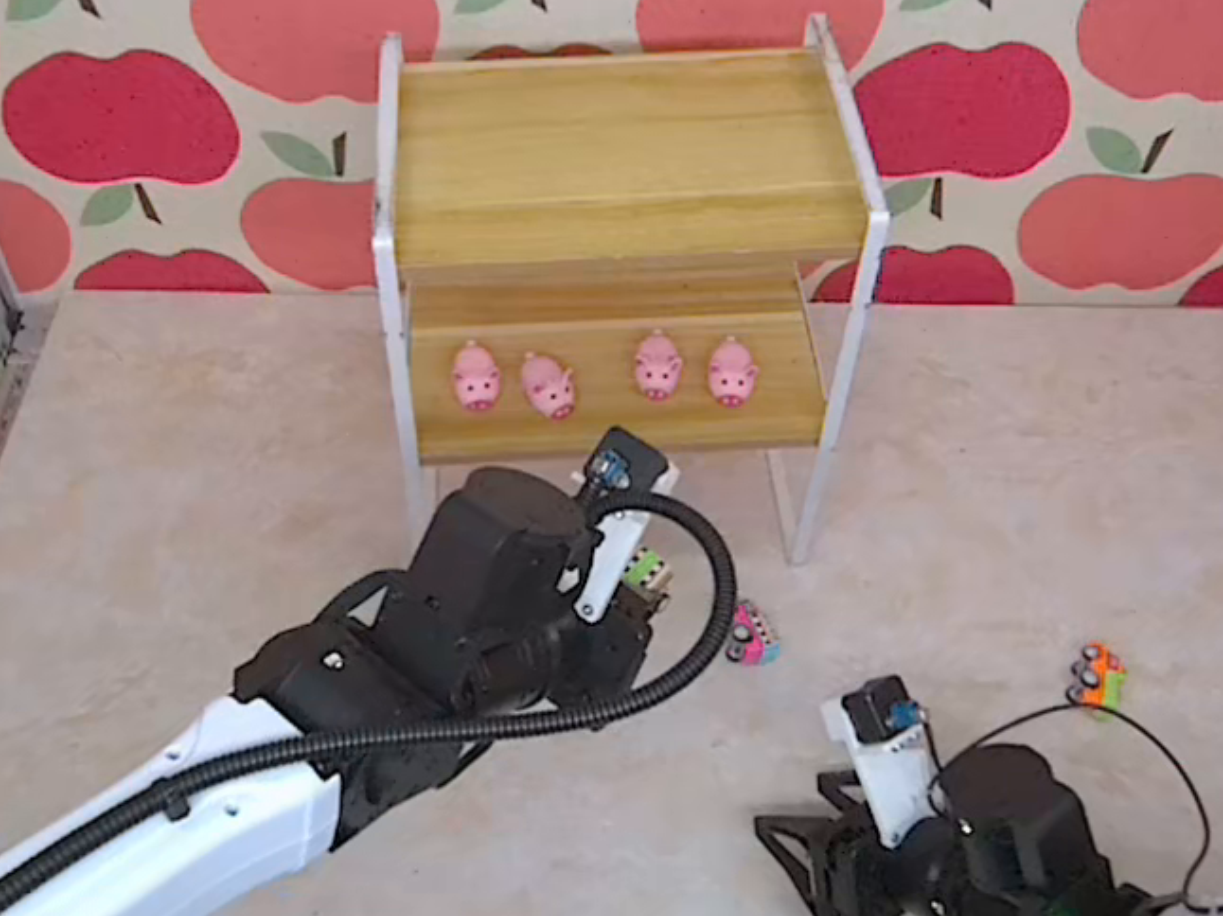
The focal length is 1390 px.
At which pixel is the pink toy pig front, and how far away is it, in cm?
(731, 369), 95.0 cm
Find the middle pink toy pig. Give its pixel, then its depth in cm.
(549, 388), 93.6 cm
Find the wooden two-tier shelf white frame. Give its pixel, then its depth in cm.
(587, 254), 80.2 cm
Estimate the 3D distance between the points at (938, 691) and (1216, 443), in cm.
36.0
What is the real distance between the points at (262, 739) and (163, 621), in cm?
54.0
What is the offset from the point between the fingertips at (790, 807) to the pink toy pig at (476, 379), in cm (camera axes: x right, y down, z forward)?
-20.9, -28.2, 3.6
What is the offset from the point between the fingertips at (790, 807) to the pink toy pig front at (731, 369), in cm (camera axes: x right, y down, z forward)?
-3.4, -28.9, 4.3
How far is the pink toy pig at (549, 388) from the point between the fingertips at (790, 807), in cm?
31.9
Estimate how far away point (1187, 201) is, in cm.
118.6
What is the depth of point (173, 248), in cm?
123.2
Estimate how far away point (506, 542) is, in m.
0.58
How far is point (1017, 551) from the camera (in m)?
1.08
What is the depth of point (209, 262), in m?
1.24
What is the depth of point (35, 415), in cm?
117.8
